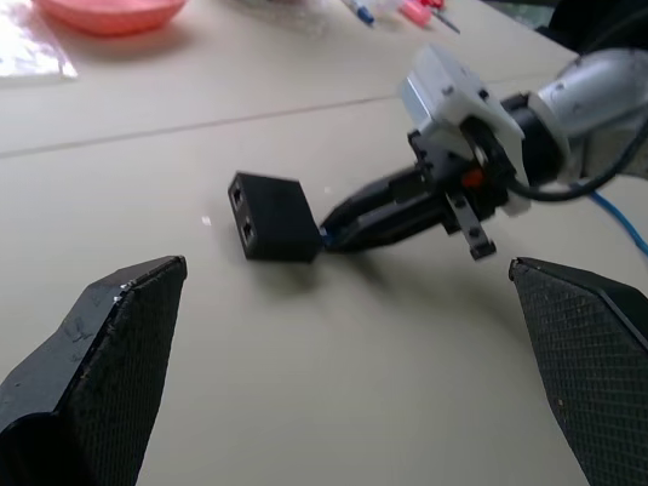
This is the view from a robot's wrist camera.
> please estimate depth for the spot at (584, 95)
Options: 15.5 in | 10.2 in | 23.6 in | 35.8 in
10.2 in
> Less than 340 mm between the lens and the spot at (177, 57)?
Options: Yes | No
No
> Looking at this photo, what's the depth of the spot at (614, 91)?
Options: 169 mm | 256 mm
256 mm
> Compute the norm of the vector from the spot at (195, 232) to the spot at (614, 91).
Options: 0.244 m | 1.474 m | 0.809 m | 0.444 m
0.244 m
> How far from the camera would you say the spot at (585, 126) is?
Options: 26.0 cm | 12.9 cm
26.0 cm
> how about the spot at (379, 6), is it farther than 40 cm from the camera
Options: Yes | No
Yes
